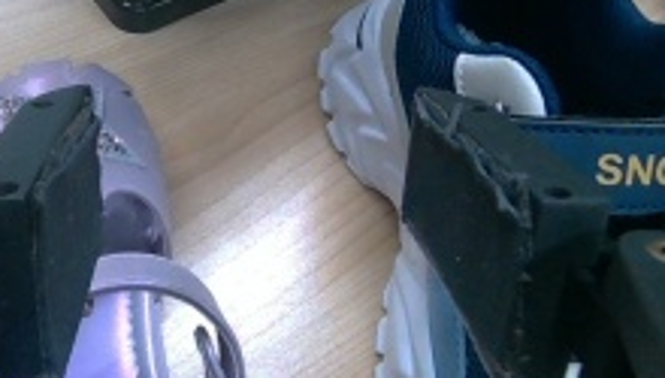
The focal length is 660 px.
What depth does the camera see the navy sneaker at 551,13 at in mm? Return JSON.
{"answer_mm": 222}
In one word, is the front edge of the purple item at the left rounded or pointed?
Rounded
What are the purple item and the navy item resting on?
A light wooden surface
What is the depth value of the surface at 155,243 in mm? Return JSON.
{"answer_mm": 179}
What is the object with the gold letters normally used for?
It is worn on the foot for walking or running.
